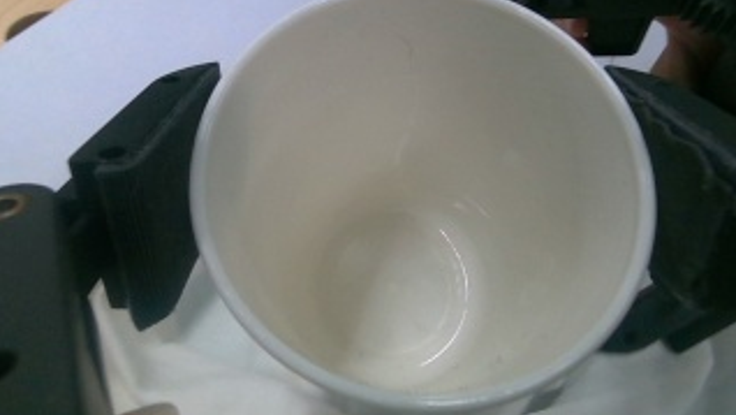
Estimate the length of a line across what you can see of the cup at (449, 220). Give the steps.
Physical size ≈ 7.5 cm
Opposite edges: (243, 55), (601, 342)
Apparent size = sqrt((601 - 243)^2 + (342 - 55)^2) = 459 px
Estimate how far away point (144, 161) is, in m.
0.073
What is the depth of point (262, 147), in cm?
10.1
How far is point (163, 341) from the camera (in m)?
0.224
